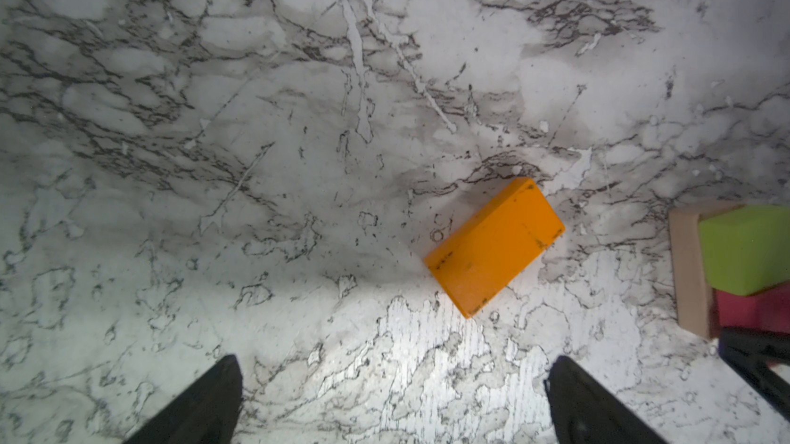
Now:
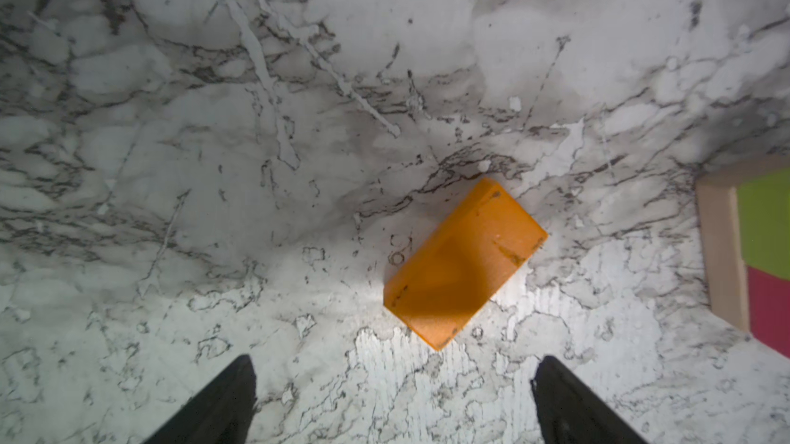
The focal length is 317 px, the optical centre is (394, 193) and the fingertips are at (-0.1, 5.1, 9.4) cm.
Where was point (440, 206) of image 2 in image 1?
[479, 196]
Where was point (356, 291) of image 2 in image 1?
[397, 259]
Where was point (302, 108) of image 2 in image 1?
[383, 95]
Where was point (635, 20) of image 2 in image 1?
[629, 85]
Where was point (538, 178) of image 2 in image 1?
[555, 187]
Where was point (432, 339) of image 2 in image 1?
[464, 305]
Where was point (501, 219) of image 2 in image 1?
[532, 208]
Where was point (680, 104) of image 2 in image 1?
[658, 151]
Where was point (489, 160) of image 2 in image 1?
[520, 166]
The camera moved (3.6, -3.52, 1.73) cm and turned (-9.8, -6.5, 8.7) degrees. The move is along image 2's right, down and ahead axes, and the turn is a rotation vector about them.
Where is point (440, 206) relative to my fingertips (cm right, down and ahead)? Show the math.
Same point in image 1: (479, 196)
Lens distortion: small
Corrected for the turn = (479, 196) rotated by (9.8, 6.5, -8.7) degrees = (516, 124)
Disparity in y = 124 − 206 = -82 px
Pixels from centre = 124 − 193 = -69 px
Depth = (focal length × move down − pixels from centre × move ahead) ÷ disparity = (317 × (-3.52) − (-69) × 1.73) ÷ (-82) = (-1115.84 − (-119.37)) ÷ (-82) = -996.47 ÷ (-82) = 12.2 cm
Right of the camera = (x − centre x) × depth ÷ focal length = (440 − 394) × 12.2 ÷ 317 = 1.8 cm
Down from the camera = (y − centre y) × depth ÷ focal length = (206 − 193) × 12.2 ÷ 317 = 0.5 cm
Offset = (right, down, depth) − fingertips = (1.8, 0.5, 12.2) − (-0.1, 5.1, 9.4) = (1.9, -4.6, 2.8) cm
Is that point where the fingertips would close? no
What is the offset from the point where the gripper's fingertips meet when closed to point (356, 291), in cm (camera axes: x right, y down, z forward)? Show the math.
Same point in image 1: (397, 259)
Lens distortion: small
Corrected for the turn = (397, 259) rotated by (9.8, 6.5, -8.7) degrees = (438, 200)
Disparity in y = 200 − 291 = -91 px
Pixels from centre = 200 − 193 = 7 px
Depth = (focal length × move down − pixels from centre × move ahead) ÷ disparity = (317 × (-3.52) − 7 × 1.73) ÷ (-91) = (-1115.84 − 12.11) ÷ (-91) = -1127.95 ÷ (-91) = 12.4 cm
Right of the camera ≈ -1.5 cm
Down from the camera ≈ 3.6 cm
Offset = (right, down, depth) − fingertips = (-1.5, 3.6, 12.4) − (-0.1, 5.1, 9.4) = (-1.4, -1.5, 3.0) cm
Is that point where the fingertips would close? no
